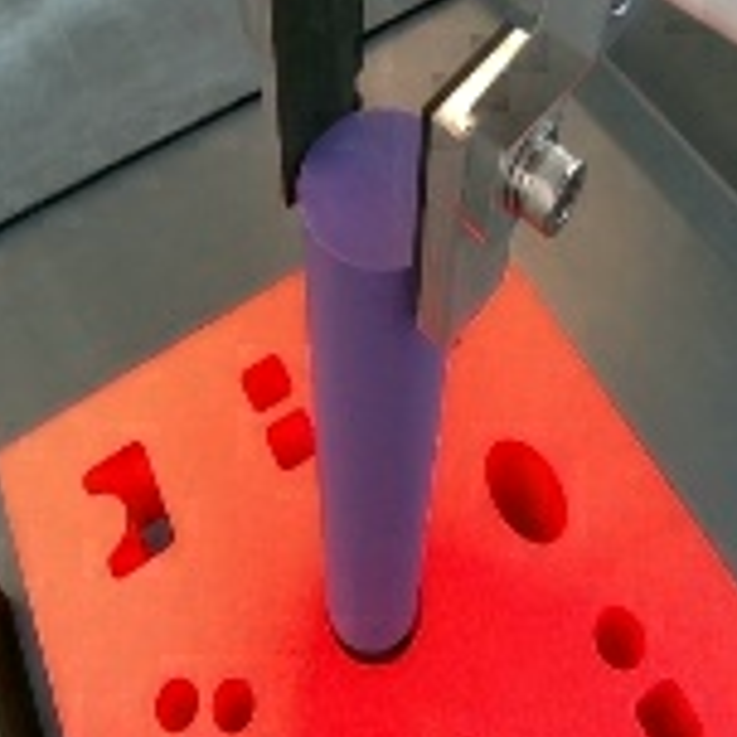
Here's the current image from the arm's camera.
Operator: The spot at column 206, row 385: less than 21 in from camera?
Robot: yes
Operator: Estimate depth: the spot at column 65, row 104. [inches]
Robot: around 16.8 in
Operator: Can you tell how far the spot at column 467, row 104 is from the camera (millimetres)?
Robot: around 113 mm
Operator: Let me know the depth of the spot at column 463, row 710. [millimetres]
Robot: around 257 mm
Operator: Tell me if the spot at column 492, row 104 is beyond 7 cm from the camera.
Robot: yes
